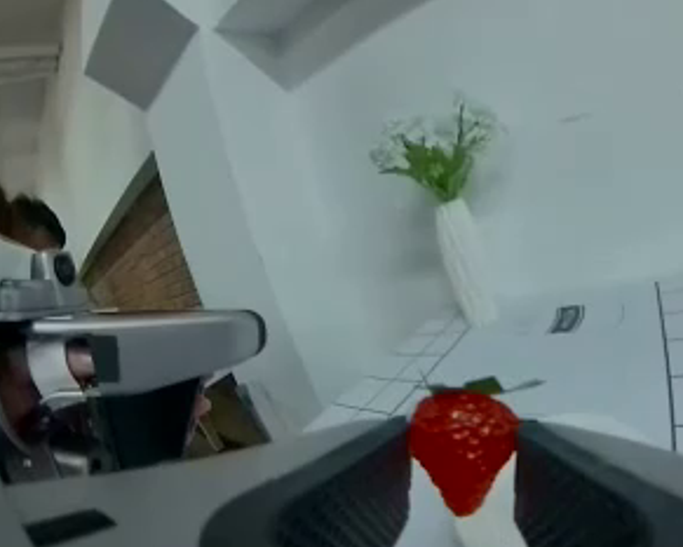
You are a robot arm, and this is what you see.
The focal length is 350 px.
1. How long would a straight line from the strawberry near [463, 447] to the spot at pixel [170, 273] be?
1: 47 centimeters
2: 75 centimeters
3: 120 centimeters
4: 192 centimeters
4
2. Which is more close to camera, the strawberry near [463, 447] or the spot at pixel [679, 395]?
1: the spot at pixel [679, 395]
2: the strawberry near [463, 447]
2
3. If I'm looking through this camera, how far away is the spot at pixel [170, 273]?
1: 180 centimeters
2: 88 centimeters
1
4. How far are the spot at pixel [679, 395] and the spot at pixel [400, 491] from each other?
1: 28 centimeters
2: 55 centimeters
1
5. Depth of the spot at pixel [400, 491] from the viewer?
1: 31 centimeters
2: 18 centimeters
3: 10 centimeters
4: 53 centimeters
3
6. If I drew a straight line from the spot at pixel [487, 273] to the spot at pixel [637, 275], how long would it be?
1: 52 centimeters
2: 5 centimeters
3: 24 centimeters
4: 11 centimeters
3
